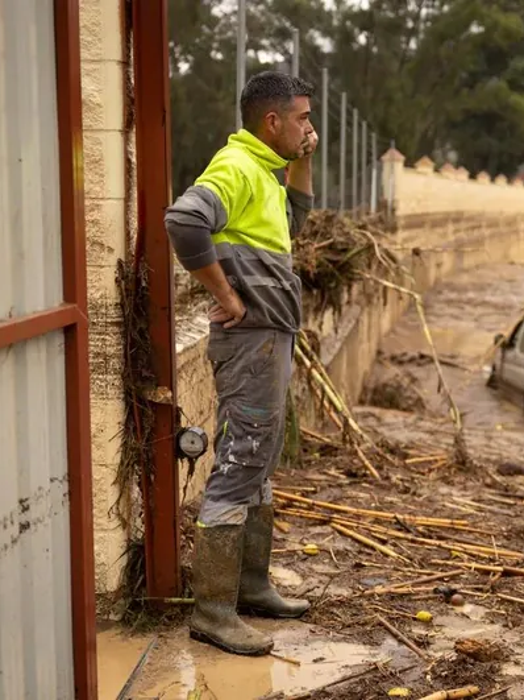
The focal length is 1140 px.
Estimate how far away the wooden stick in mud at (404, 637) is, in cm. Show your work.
Opposite edges: (374, 615), (427, 659)
True span: about 28.0 cm
Span in pixels = sqrt((427 - 374)^2 + (659 - 615)^2) = 69 px
Depth = focal length * true span / span in pixels = 1140 * 28.0 / 69 = 462.6 cm
